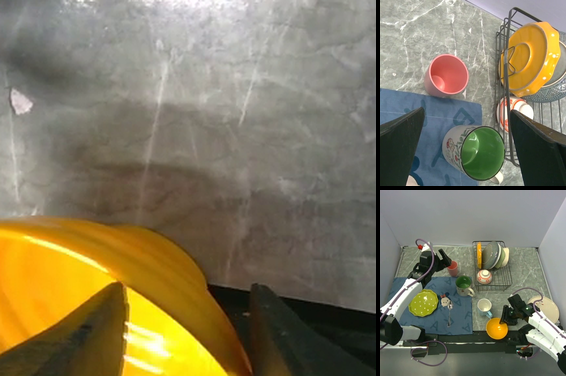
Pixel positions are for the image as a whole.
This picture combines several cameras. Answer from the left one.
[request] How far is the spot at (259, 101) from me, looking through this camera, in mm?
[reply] 138 mm, roughly.
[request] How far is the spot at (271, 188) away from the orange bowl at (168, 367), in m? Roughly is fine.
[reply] Estimated: 0.09 m.
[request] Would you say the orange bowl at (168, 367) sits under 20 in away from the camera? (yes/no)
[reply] yes
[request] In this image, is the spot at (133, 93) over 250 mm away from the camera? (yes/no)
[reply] no
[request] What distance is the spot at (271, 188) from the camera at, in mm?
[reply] Close to 154 mm.
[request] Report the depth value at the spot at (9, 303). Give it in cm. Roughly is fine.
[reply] Somewhere near 19 cm.
